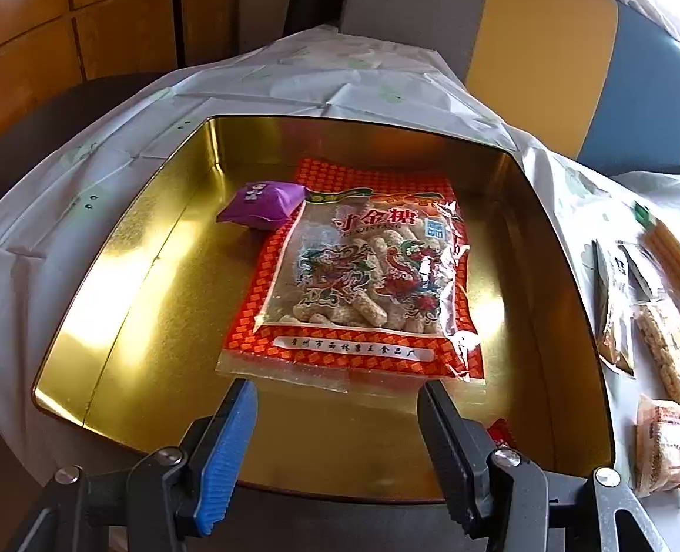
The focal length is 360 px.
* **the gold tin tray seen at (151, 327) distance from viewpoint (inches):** 8
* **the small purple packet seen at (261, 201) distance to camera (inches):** 9
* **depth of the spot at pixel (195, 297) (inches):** 9
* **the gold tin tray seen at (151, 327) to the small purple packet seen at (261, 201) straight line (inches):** 4
